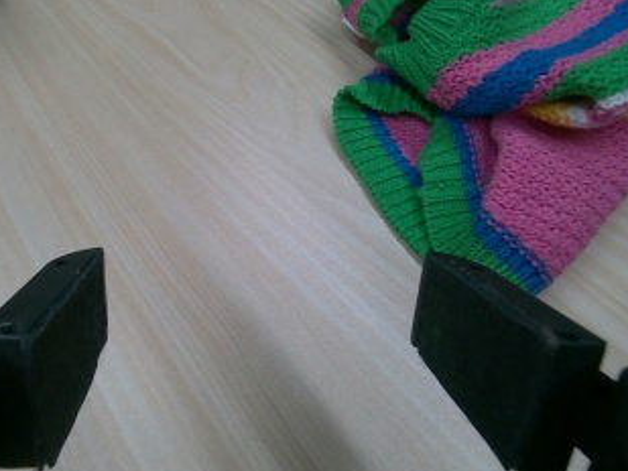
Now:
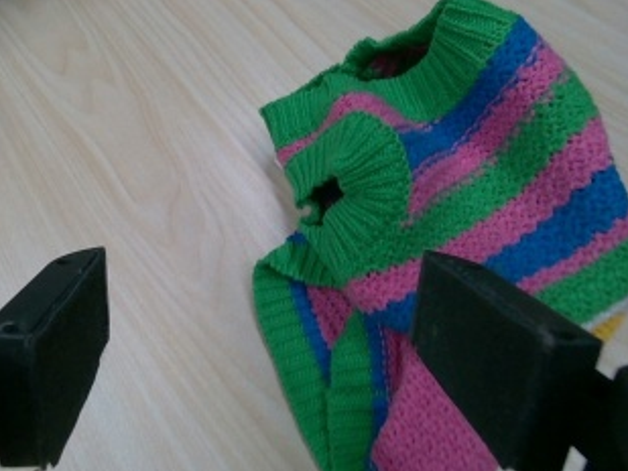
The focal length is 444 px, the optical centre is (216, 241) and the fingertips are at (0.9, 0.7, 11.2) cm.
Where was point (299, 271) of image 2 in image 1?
[377, 101]
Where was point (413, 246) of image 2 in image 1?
[502, 28]
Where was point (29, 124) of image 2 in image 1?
[92, 23]
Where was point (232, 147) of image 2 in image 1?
[294, 27]
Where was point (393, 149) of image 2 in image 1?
out of view
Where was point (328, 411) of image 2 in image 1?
[423, 204]
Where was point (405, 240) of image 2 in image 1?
[495, 21]
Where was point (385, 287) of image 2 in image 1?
[477, 66]
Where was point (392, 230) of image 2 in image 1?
[483, 11]
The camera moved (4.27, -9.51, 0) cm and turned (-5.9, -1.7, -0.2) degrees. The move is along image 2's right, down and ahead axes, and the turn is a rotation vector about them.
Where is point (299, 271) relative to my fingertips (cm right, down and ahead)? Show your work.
In image 1: (377, 101)
Lens distortion: small
With the camera's turn undone = (377, 101) rotated by (5.9, 1.7, 0.2) degrees = (399, 47)
Parallax in y = 47 - 271 = -224 px
Pixels from centre = 47 - 241 = -194 px
Depth = (focal length * move down - pixels from centre * move ahead) / parallax = (444 * (-9.51) - (-194) * 0) / (-224) = (-4222.44 - 0) / (-224) = -4222.44 / (-224) = 18.9 cm
Right of the camera = (x - centre x) * depth / focal length = (299 - 216) * 18.9 / 444 = 3.5 cm
Down from the camera = (y - centre y) * depth / focal length = (271 - 241) * 18.9 / 444 = 1.3 cm
From the fingertips = (right, down, depth) - fingertips = (3.5, 1.3, 18.9) - (0.9, 0.7, 11.2) = (2.6, 0.6, 7.7) cm
Between the fingers? no
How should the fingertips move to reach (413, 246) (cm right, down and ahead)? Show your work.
In image 1: (502, 28)
Lens distortion: small
With the camera's turn undone = (502, 28) rotated by (5.9, 1.7, 0.2) degrees = (539, -36)
Parallax in y = -36 - 246 = -282 px
Pixels from centre = -36 - 241 = -277 px
Depth = (focal length * move down - pixels from centre * move ahead) / parallax = (444 * (-9.51) - (-277) * 0) / (-282) = (-4222.44 - 0) / (-282) = -4222.44 / (-282) = 15.0 cm
Right of the camera = (x - centre x) * depth / focal length = (413 - 216) * 15.0 / 444 = 6.7 cm
Down from the camera = (y - centre y) * depth / focal length = (246 - 241) * 15.0 / 444 = 0.2 cm
From the fingertips = (right, down, depth) - fingertips = (6.7, 0.2, 15.0) - (0.9, 0.7, 11.2) = (5.8, -0.5, 3.8) cm
Between the fingers? no
